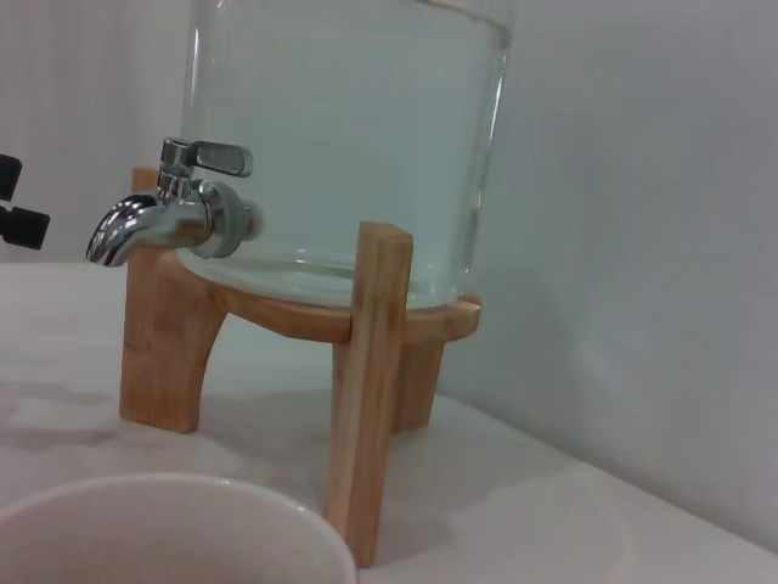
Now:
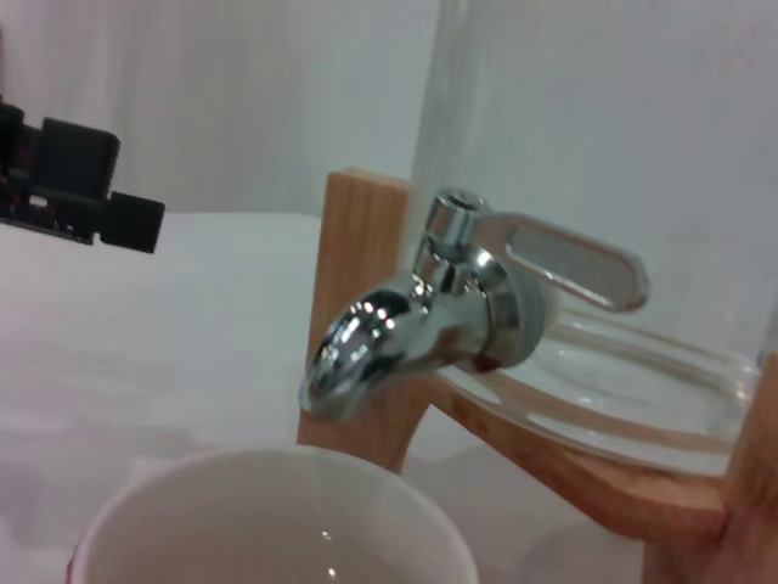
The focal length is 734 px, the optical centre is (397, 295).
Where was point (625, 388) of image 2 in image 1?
[316, 275]
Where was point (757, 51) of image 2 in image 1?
[343, 61]
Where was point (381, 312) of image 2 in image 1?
[135, 205]
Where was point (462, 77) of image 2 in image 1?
[199, 87]
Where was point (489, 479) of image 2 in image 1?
[282, 407]
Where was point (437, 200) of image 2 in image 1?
[165, 142]
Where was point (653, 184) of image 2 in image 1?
[303, 139]
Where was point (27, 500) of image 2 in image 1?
out of view
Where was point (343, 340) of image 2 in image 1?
[108, 224]
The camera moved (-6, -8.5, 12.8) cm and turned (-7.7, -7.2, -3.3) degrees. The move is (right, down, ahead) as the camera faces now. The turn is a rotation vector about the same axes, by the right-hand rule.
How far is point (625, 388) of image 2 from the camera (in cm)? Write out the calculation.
Same point in image 1: (316, 275)
Lens distortion: small
Without the rotation = (316, 275) rotated by (7.7, 7.2, 3.3) degrees = (412, 174)
Parallax in y = 174 - 388 = -214 px
Pixels from centre = 174 - 295 = -121 px
Depth = (focal length × move down - pixels from centre × move ahead) / parallax = (734 × (-8.5) - (-121) × 12.8) / (-214) = (-6239 - (-1548.8)) / (-214) = -4690.2 / (-214) = 21.9 cm
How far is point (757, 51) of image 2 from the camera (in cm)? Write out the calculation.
Same point in image 1: (343, 61)
Lens distortion: small
Without the rotation = (343, 61) rotated by (7.7, 7.2, 3.3) degrees = (452, -53)
Parallax in x = 452 - 757 = -305 px
Pixels from centre = 452 - 397 = 55 px
Depth = (focal length × move right - pixels from centre × move ahead) / parallax = (734 × (-6) - 55 × 12.8) / (-305) = (-4404 - 704) / (-305) = -5108 / (-305) = 16.7 cm
